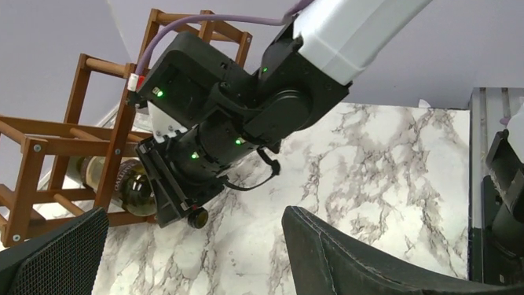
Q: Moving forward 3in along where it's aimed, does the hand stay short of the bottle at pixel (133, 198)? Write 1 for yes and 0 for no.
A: 1
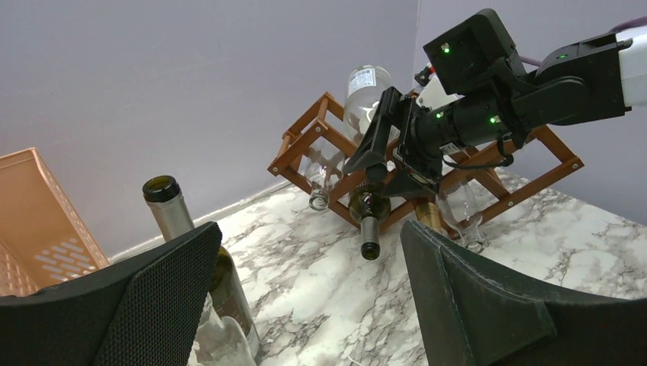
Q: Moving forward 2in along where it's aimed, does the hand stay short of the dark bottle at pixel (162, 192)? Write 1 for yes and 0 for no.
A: 1
